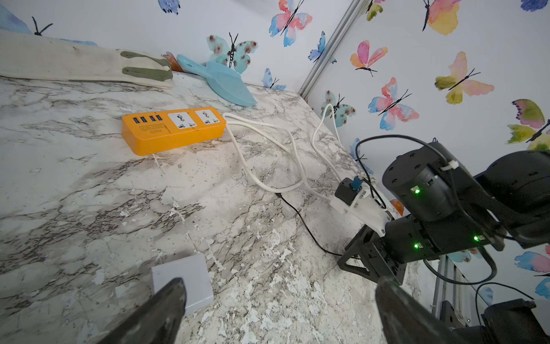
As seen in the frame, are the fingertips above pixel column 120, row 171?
No
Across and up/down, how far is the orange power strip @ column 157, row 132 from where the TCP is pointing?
Left 17.6cm, up 1.3cm
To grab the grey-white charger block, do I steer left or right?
Left
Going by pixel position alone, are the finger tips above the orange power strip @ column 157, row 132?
No
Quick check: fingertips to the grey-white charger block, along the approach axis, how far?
7.8cm
